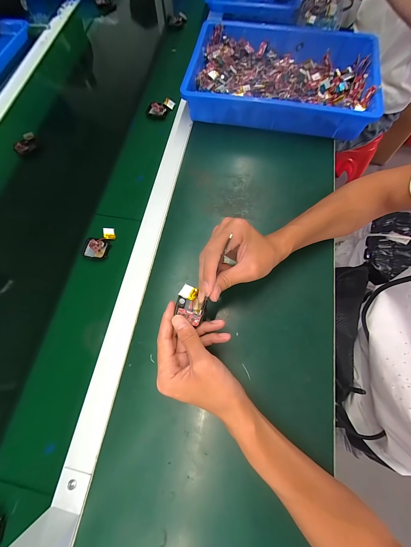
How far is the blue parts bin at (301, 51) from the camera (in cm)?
48.0
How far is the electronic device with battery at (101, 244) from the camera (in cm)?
39.1
